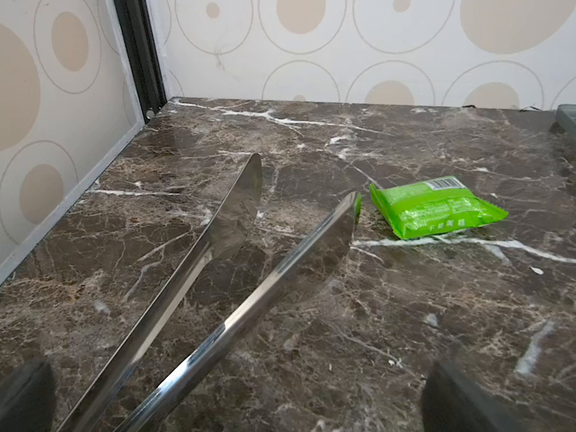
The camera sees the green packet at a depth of 26.8 centimetres.
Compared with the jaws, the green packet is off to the right.
